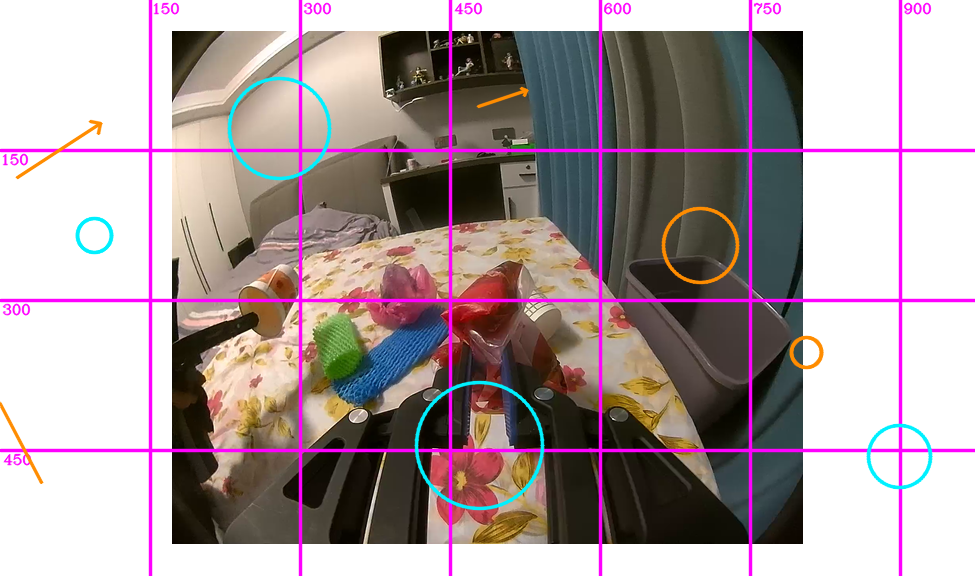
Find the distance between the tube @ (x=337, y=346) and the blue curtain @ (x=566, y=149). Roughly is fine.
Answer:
0.9 metres
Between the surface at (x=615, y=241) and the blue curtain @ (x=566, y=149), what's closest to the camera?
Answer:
the surface at (x=615, y=241)
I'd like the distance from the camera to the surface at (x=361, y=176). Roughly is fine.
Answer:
1.5 metres
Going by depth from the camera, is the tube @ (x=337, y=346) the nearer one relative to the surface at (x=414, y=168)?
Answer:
yes
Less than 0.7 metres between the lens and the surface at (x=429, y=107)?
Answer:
no
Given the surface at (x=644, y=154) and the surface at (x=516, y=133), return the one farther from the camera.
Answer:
the surface at (x=516, y=133)
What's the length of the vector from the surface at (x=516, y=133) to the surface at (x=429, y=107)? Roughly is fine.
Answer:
0.7 metres
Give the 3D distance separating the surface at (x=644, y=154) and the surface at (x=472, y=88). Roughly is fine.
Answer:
1.7 metres
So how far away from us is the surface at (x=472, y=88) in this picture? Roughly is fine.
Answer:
1.4 metres
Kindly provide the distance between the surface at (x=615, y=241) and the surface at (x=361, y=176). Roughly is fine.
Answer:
1.7 metres
